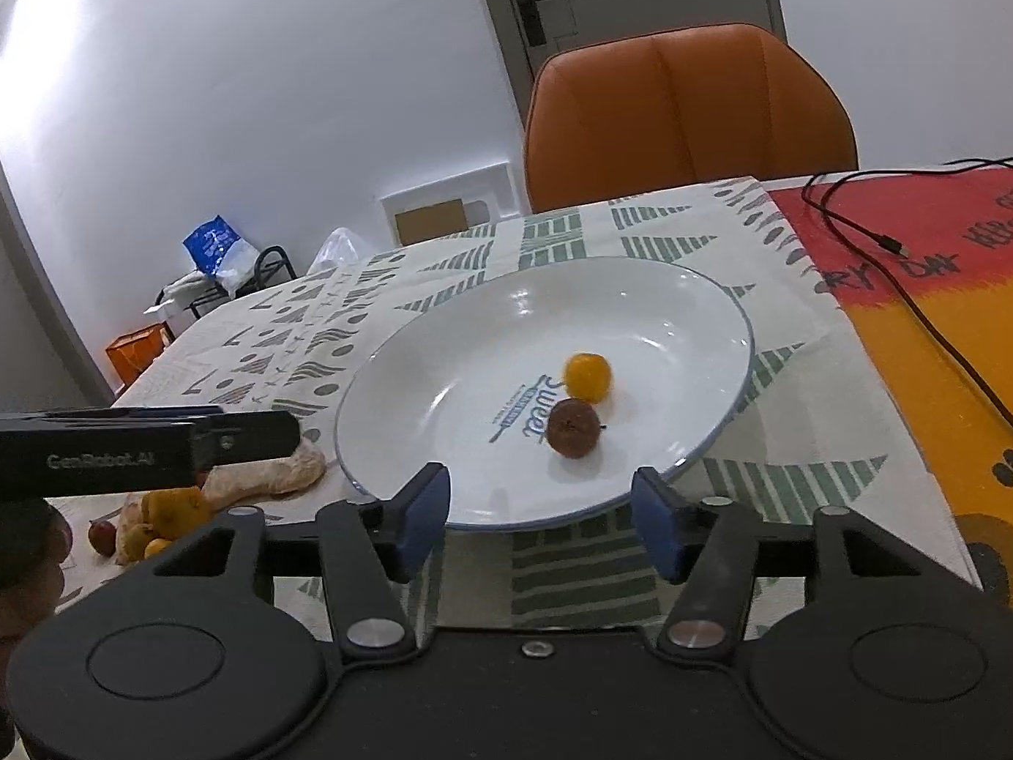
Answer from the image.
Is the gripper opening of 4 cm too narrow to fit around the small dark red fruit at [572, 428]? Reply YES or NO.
NO.
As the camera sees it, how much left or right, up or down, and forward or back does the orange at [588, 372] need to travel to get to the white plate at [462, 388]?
Left: 6.7 cm, down: 1.2 cm, forward: 5.8 cm.
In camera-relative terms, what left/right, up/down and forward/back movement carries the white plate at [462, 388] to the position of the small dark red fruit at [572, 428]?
Right: 5.8 cm, down: 1.2 cm, back: 7.4 cm.
